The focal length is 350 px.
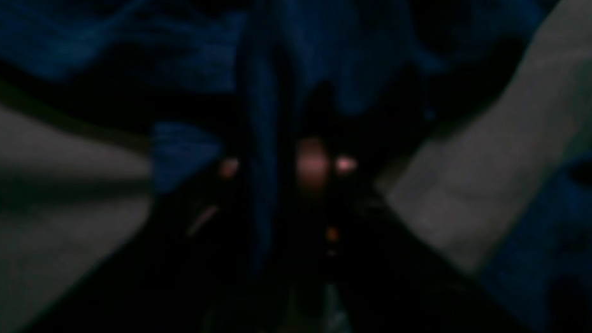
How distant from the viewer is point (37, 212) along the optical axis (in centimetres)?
10.0

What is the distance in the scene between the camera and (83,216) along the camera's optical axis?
0.10m

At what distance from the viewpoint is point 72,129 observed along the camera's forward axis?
10.4cm

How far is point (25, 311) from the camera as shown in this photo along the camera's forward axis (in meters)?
0.10

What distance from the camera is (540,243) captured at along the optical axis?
11.8cm

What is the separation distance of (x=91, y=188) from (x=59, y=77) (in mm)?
35

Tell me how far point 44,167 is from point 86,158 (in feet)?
0.04

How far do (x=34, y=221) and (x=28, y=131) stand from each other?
0.03 meters

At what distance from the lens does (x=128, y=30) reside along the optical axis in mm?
110

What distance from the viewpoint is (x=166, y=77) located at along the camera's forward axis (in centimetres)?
11.0

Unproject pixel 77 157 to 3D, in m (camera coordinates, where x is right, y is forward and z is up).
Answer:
(-0.067, 0.104, 0.003)

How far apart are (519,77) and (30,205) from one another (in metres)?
0.17

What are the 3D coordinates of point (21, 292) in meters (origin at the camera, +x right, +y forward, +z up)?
(-0.082, 0.097, -0.037)

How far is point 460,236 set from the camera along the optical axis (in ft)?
0.38

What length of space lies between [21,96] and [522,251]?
6.58 inches

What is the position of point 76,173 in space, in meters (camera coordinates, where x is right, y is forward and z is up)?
(-0.067, 0.103, -0.002)

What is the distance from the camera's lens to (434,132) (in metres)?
0.12
